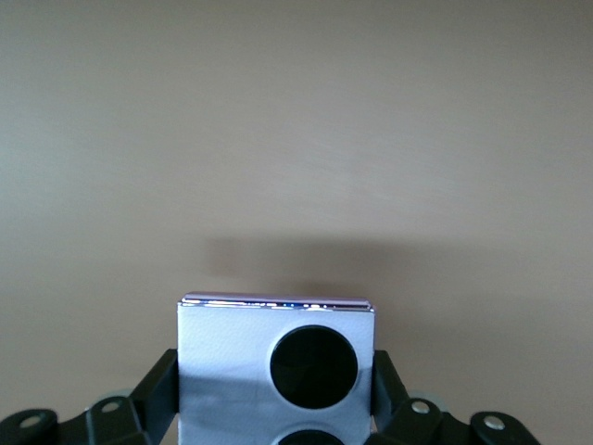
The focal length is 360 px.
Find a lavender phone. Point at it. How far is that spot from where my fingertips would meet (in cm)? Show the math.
Where the fingertips would meet: at (276, 362), depth ≈ 16.4 cm
Lavender phone: at (276, 366), depth ≈ 12.8 cm
Forward = object depth - fingertip depth = 12.8 - 16.4 = -3.6 cm
Right of the fingertips ≈ 0.2 cm
Down from the fingertips ≈ -1.2 cm
Straight-line distance = √(forward² + right² + down²) = √((-3.6)² + 0.2² + (-1.2)²) = 3.8 cm
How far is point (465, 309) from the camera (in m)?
0.248
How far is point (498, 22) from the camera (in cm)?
23.6
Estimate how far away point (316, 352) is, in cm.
12.6
